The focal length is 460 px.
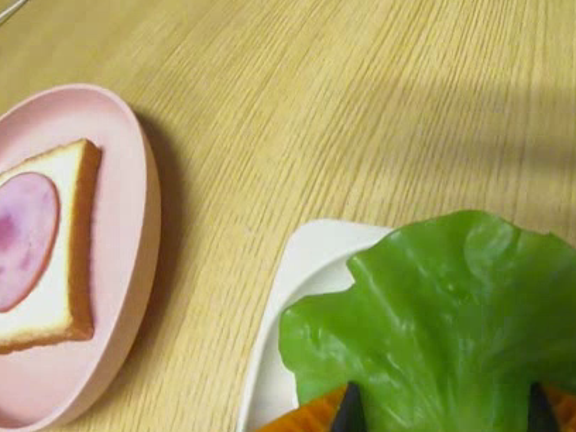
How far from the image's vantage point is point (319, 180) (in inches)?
8.08

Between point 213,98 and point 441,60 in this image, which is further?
point 213,98

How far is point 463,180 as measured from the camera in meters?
0.183

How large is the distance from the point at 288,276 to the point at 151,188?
0.074 meters

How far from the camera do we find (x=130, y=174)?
0.224 m

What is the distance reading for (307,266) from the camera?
179 millimetres

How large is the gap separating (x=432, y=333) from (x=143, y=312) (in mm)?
117

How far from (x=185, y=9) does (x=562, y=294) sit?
0.328 meters

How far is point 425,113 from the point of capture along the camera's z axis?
8.05 inches

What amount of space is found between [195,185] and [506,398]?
0.173 meters

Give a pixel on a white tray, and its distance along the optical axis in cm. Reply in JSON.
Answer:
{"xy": [302, 284], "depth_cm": 17.6}

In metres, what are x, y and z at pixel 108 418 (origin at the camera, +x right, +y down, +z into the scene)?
(-0.094, 0.104, 0.188)

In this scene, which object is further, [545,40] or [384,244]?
[545,40]

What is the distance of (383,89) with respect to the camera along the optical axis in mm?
219

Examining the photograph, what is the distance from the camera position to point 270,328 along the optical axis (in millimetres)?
173

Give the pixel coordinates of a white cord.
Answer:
(9, 10)

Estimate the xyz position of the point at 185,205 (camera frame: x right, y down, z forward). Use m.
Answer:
(-0.051, -0.006, 0.223)

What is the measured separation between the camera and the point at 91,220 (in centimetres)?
22.8

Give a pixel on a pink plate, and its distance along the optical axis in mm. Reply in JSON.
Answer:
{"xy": [98, 362], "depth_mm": 163}

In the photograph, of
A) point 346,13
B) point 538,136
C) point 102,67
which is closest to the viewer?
point 538,136
